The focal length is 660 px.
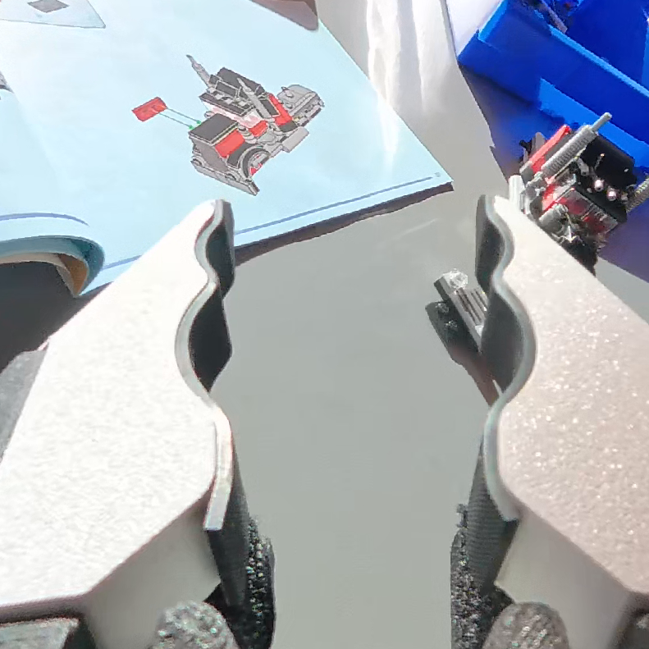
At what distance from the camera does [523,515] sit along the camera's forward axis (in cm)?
7.0

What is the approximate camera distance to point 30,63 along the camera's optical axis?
21.2 cm

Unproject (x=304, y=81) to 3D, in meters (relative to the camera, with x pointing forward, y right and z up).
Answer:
(0.295, -0.009, 0.112)

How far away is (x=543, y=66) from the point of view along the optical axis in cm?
38.4

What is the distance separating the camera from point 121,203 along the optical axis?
0.201 metres

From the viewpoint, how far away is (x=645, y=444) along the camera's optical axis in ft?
0.253

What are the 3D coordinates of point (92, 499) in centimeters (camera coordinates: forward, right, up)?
(7.5, -2.5, -1.8)

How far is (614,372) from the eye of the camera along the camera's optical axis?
8.7 cm

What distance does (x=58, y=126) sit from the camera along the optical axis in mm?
205

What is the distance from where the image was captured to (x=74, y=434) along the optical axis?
0.082 m

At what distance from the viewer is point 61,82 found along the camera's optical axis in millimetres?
215

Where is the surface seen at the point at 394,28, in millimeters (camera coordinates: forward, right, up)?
(382, 42, 180)
